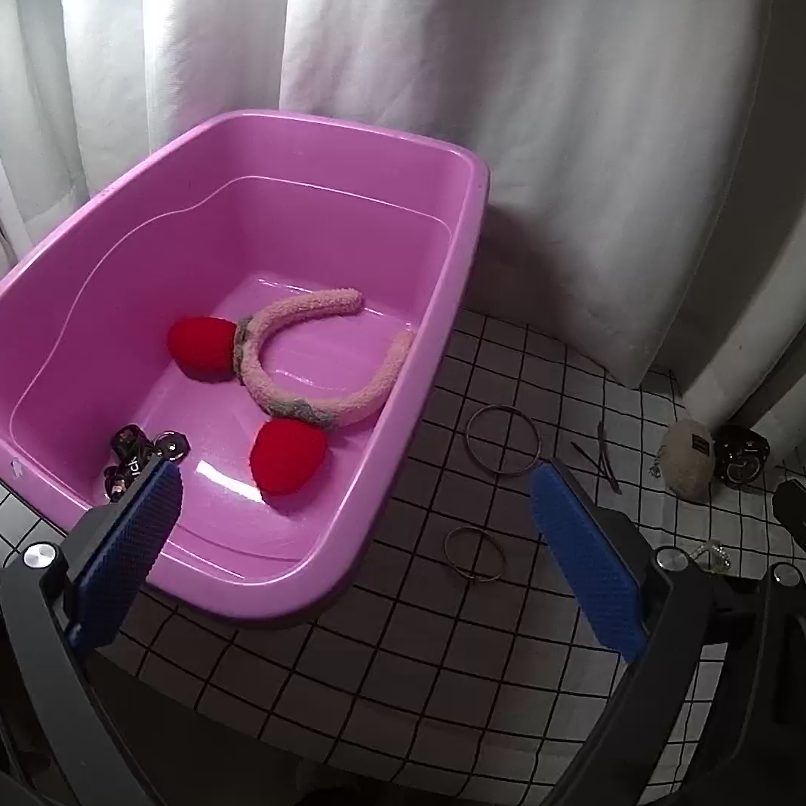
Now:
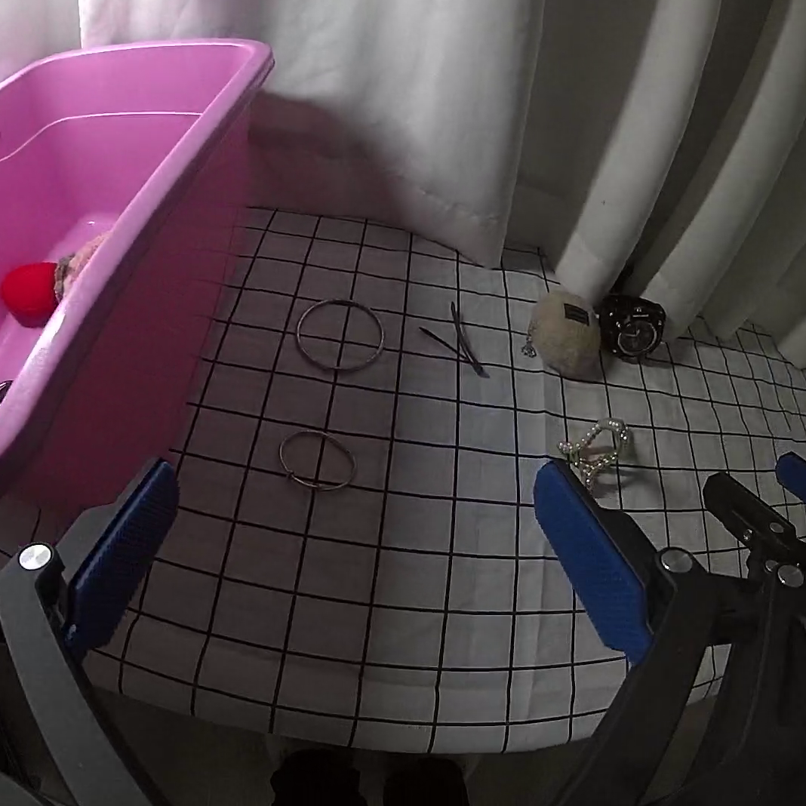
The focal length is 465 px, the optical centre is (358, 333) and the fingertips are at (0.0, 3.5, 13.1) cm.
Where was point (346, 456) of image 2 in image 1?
[499, 553]
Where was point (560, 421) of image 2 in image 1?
[671, 538]
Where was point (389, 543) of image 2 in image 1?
[524, 632]
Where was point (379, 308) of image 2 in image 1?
[537, 418]
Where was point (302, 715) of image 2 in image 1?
[426, 769]
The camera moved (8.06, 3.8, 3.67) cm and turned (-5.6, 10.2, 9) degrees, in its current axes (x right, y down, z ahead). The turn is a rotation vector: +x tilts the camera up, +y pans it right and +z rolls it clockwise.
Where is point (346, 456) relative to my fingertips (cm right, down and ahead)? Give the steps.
Match in image 1: (499, 553)
Lens distortion: too large to triangulate
Estimated depth: about 31.2 cm
Right of the camera: about -0.8 cm
Down from the camera: about 8.5 cm
From the fingertips = (right, down, depth) - fingertips = (-0.8, 8.5, 31.2) - (0.0, 3.5, 13.1) = (-0.8, 5.0, 18.1) cm
Between the fingers? no
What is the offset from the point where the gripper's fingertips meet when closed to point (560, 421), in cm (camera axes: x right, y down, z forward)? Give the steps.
Match in image 1: (671, 538)
Lens distortion: too large to triangulate
Estimated depth: about 34.2 cm
Right of the camera: about 16.2 cm
Down from the camera: about 7.0 cm
From the fingertips = (right, down, depth) - fingertips = (16.2, 7.0, 34.2) - (0.0, 3.5, 13.1) = (16.2, 3.5, 21.1) cm
Between the fingers? no
